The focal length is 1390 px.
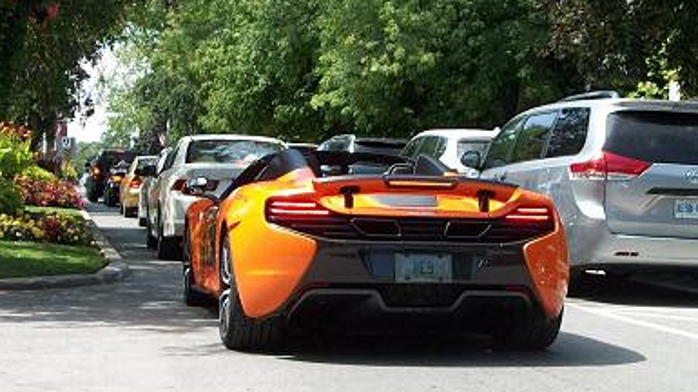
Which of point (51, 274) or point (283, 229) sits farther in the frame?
point (51, 274)

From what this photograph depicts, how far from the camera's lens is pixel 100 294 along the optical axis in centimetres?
1384

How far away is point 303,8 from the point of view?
129ft

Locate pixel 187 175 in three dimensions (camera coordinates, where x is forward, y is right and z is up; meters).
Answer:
(17.43, -2.00, 0.26)

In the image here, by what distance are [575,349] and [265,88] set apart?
34893mm

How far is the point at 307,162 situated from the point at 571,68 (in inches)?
967

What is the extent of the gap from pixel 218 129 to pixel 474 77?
17.8 m

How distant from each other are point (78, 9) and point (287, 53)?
71.0 ft

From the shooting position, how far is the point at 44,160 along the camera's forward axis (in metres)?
45.6

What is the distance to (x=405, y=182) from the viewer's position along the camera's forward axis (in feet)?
28.5

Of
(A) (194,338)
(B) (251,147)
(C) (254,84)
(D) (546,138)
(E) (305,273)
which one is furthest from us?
(C) (254,84)

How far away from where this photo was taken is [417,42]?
107 ft

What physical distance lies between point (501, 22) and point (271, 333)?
2530 centimetres

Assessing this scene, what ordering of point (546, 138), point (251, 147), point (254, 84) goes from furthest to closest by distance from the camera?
point (254, 84)
point (251, 147)
point (546, 138)

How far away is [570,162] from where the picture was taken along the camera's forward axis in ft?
42.8

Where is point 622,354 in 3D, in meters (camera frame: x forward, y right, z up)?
(9.33, 1.85, -1.07)

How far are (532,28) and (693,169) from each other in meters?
20.2

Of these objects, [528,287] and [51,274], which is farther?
[51,274]

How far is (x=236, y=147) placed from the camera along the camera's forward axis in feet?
61.3

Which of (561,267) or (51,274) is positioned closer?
(561,267)

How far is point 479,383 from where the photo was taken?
795 cm

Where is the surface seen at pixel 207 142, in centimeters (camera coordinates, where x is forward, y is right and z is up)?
(1891, -191, 72)

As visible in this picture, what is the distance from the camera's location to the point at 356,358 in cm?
890
